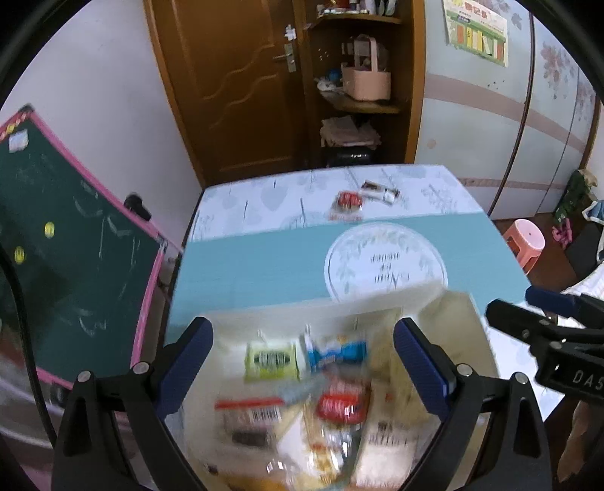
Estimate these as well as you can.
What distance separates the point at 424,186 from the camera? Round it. About 46 cm
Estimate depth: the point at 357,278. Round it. About 33 cm
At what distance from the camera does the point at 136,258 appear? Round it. About 51 cm
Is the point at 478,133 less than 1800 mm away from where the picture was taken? Yep
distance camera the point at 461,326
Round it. About 21 cm
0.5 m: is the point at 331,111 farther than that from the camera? Yep
